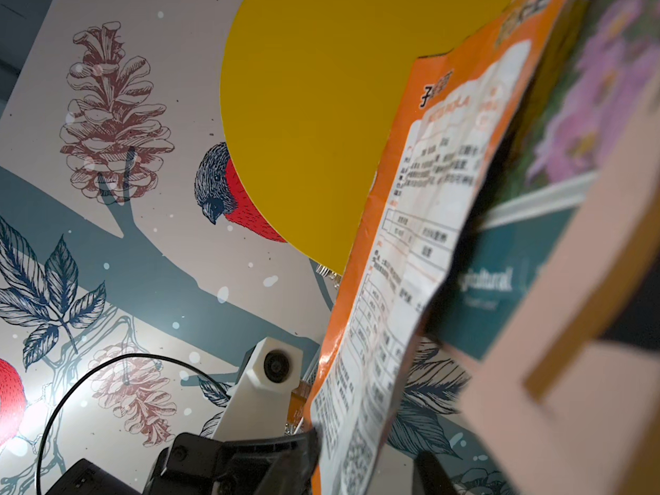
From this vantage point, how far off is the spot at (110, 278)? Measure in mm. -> 566
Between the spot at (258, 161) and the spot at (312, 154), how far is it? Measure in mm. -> 32
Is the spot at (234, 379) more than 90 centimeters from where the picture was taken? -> nope
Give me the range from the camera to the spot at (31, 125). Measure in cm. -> 55.8
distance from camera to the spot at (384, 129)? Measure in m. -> 0.215
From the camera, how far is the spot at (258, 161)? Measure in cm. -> 21.2
